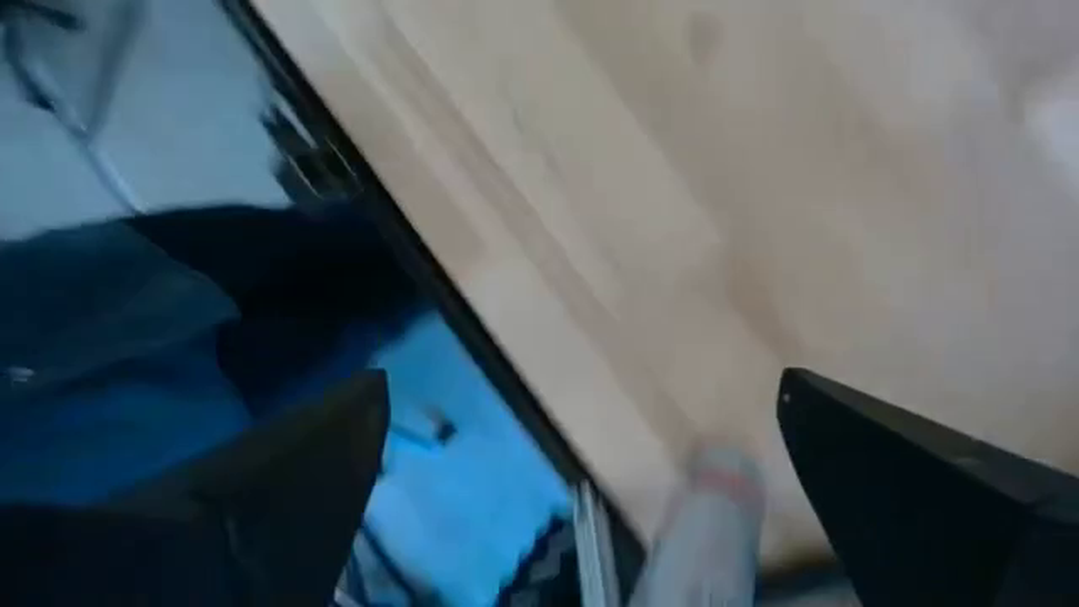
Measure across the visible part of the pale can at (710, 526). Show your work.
Actual size ≈ 6.3 cm
Endpoints: (661, 521), (761, 533)
Apparent size = √((761 − 661)² + (533 − 521)²) = 101 px
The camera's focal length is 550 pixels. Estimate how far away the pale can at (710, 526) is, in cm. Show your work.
Depth = focal length × actual size ÷ apparent size = 550 × 6.3 ÷ 101 = 34.3 cm
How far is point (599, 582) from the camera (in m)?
0.406
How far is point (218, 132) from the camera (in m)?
1.559
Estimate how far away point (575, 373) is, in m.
0.406
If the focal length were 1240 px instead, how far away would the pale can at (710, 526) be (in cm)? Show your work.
Depth = focal length × actual size ÷ apparent size = 1240 × 6.3 ÷ 101 = 77.3 cm
